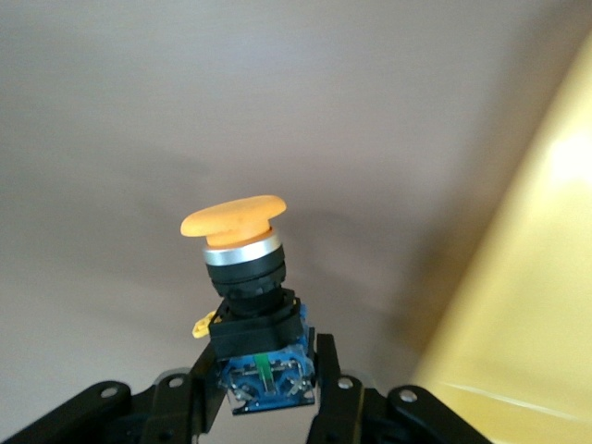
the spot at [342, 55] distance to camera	7.1 in
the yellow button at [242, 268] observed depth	4.9 in
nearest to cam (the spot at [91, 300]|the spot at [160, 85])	the spot at [160, 85]
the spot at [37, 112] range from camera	7.4 in
